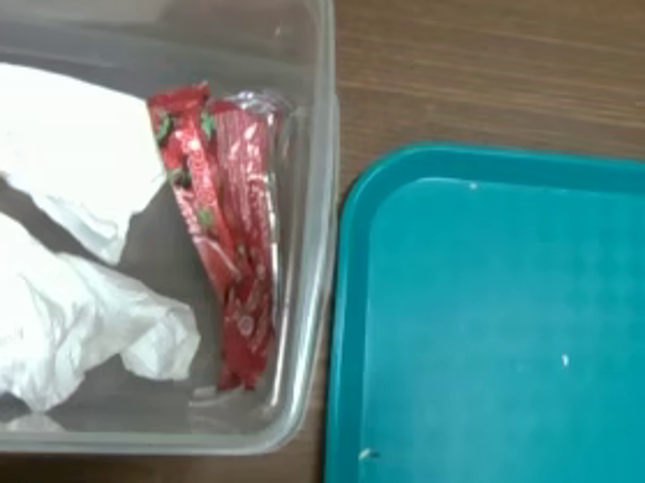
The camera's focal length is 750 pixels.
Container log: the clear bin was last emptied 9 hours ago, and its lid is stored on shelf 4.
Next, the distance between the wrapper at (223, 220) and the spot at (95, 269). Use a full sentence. The vector from the wrapper at (223, 220) to the spot at (95, 269) has a length of 5.6 centimetres.
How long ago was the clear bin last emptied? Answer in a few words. 9 hours ago
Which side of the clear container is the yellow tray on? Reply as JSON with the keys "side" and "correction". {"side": "right", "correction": "The tray is teal, not yellow."}
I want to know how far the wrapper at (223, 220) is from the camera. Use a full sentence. Measured from the camera, the wrapper at (223, 220) is 35.6 centimetres away.
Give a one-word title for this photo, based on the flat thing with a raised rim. Tray
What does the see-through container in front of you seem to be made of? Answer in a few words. Clear plastic
